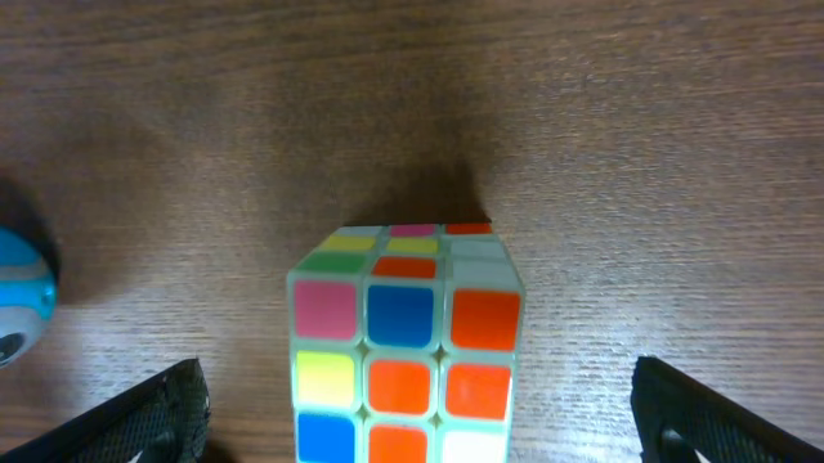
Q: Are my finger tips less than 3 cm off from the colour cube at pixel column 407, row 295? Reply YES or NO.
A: YES
